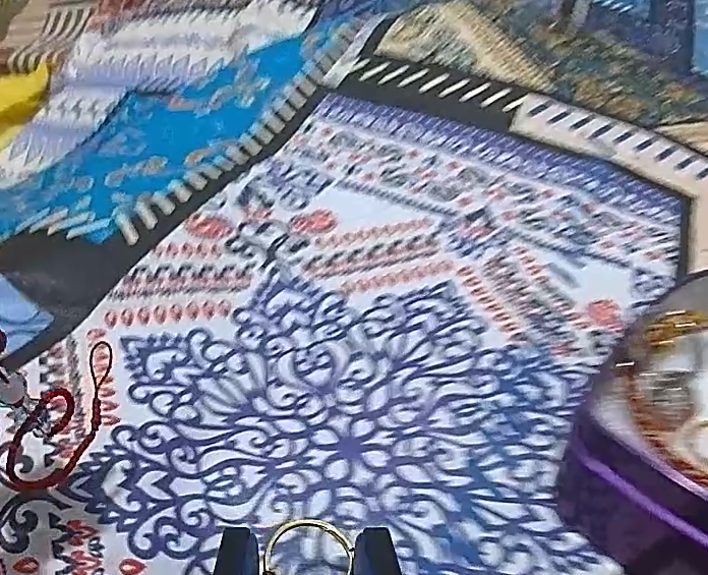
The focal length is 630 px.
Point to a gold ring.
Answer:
(306, 563)

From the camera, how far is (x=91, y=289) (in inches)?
7.28

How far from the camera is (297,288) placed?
8.13 inches

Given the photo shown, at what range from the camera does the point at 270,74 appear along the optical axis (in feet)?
0.968

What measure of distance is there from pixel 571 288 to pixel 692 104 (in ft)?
0.543

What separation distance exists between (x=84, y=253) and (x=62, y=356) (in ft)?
0.135

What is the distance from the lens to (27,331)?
0.552ft

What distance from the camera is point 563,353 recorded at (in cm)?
18.4

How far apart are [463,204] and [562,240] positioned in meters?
0.040

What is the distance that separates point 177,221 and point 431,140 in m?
0.115

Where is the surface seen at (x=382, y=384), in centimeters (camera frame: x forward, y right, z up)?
(17.5, 0.8, -2.7)

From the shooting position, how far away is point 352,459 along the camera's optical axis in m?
0.156

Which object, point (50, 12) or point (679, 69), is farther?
point (50, 12)

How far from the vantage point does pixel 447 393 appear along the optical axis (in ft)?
0.565

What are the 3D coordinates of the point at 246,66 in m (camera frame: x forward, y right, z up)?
(0.299, -0.051, 0.112)

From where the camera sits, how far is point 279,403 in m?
0.171

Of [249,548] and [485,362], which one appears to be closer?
[249,548]

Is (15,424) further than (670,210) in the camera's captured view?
No
